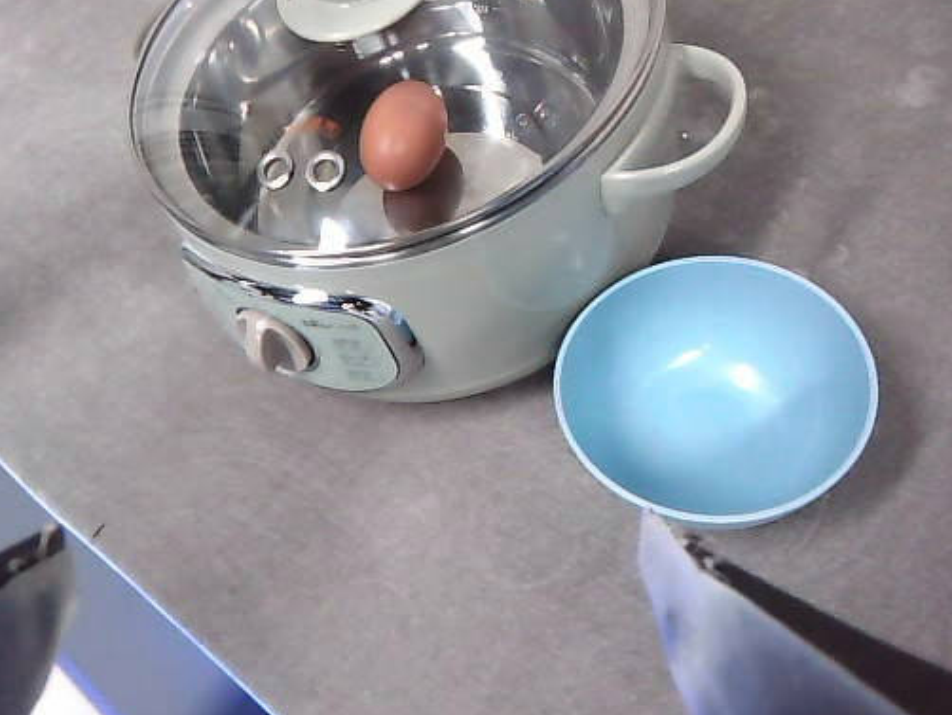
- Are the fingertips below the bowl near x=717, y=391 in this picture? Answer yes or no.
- Yes.
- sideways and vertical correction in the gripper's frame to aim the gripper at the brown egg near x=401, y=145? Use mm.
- Move 19 mm to the right and 31 mm up.
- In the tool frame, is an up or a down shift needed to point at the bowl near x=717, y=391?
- In the end effector's frame, the vertical direction toward the bowl near x=717, y=391 is down.
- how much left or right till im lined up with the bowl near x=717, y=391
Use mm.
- From here, 159 mm to the right.
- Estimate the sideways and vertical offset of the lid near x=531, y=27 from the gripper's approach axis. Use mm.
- Aligning the claw with the lid near x=531, y=27 in the tool frame takes 85 mm to the right and 83 mm up.
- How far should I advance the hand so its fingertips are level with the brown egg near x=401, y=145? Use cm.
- Around 31.4 cm forward.
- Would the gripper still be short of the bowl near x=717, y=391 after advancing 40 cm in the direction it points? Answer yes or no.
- No
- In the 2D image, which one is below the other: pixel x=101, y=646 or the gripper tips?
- In the 2D image, pixel x=101, y=646 is below the gripper tips.
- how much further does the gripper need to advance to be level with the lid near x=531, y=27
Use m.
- 0.350 m in the pointing direction.
